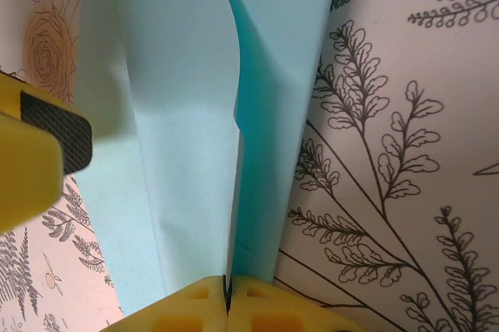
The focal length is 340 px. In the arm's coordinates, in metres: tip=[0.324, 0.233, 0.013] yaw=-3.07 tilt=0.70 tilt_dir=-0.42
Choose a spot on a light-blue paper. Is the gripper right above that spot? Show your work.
Light-blue paper: pixel (217, 36)
Going straight down, the gripper lands at: (234, 288)
Error right in the picture ≈ -0.001 m
Error up in the picture ≈ 0.068 m
Picture right, in the arm's axes = (cos(yaw), sin(yaw)) = (cos(-3.07), sin(-3.07)) = (-0.997, -0.072)
Picture up, in the arm's axes = (-sin(yaw), cos(yaw)) = (0.072, -0.997)
Move = error right · picture right + error up · picture up = -0.001 · (-0.997, -0.072) + 0.068 · (0.072, -0.997) = (0.006, -0.068) m
Goal = tip + move = (0.324, 0.233) + (0.006, -0.068) = (0.330, 0.165) m
Length of the move = √(0.006² + (-0.068)²) = 0.068 m
Lined up (within 0.02 m)? 0.068 ≥ 0.02, so no
